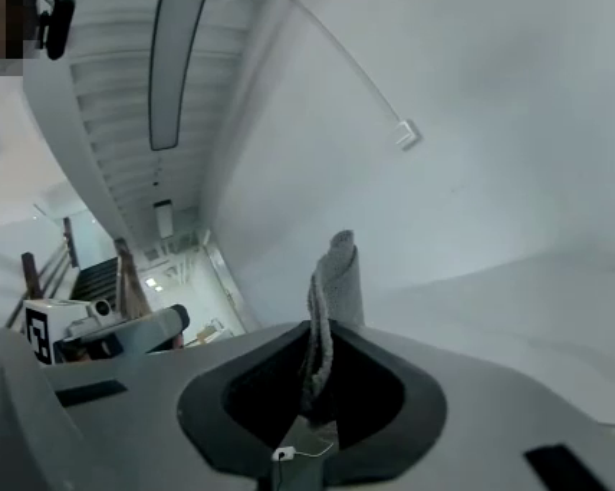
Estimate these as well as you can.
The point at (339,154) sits 0.92 m from the camera.
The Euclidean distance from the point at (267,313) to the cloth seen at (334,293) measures 2.58 m.
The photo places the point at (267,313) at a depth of 2.54 m.
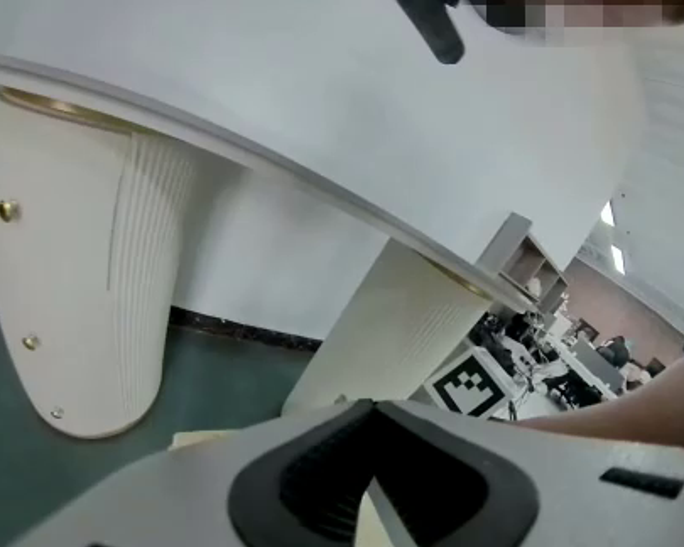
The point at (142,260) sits 0.34 m from the camera.
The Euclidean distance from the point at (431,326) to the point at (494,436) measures 0.43 m.
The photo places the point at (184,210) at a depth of 0.38 m.
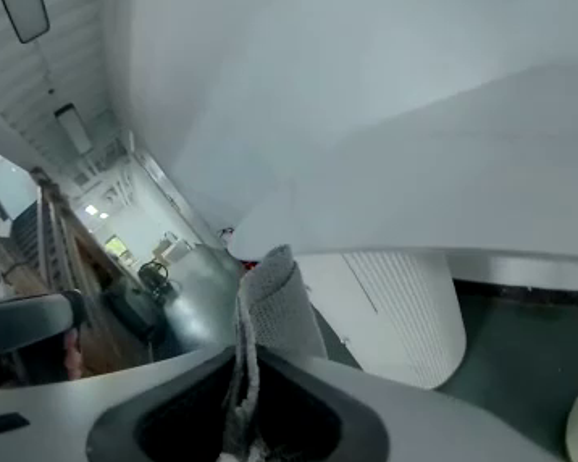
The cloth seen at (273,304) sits 0.12 m from the camera.
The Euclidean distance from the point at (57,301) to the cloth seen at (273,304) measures 0.14 m.
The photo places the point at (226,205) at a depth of 2.07 m.
